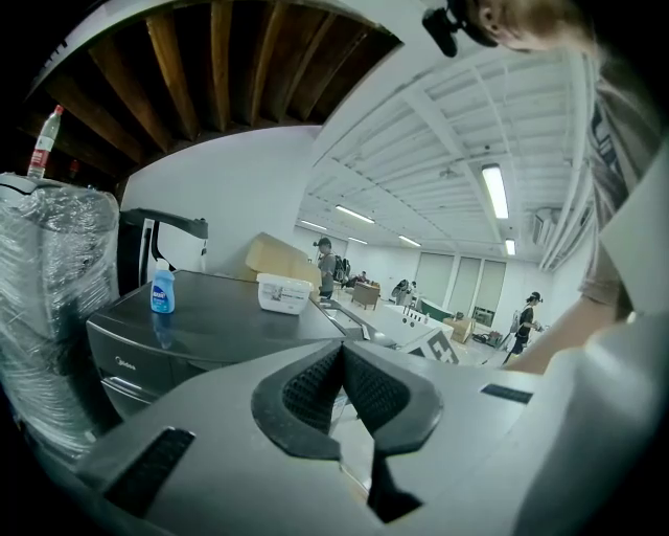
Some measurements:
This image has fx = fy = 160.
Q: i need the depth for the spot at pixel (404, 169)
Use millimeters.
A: ~2051 millimeters
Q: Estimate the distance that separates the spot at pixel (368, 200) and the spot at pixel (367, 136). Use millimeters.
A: ~1890 millimeters
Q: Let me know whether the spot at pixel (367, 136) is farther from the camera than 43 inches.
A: yes
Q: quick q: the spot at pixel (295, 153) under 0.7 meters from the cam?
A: no
